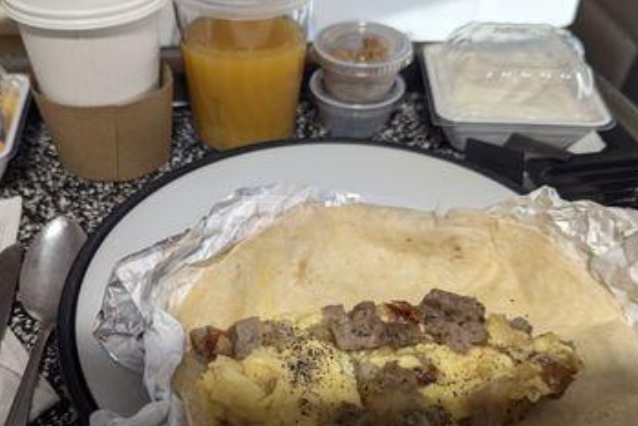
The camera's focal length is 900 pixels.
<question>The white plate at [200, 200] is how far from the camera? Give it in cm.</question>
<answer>Around 50.4 cm.</answer>
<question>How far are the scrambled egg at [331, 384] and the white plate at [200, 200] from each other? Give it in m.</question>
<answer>Around 0.139 m.</answer>
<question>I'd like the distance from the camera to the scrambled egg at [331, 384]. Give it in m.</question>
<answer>Around 0.429 m.</answer>
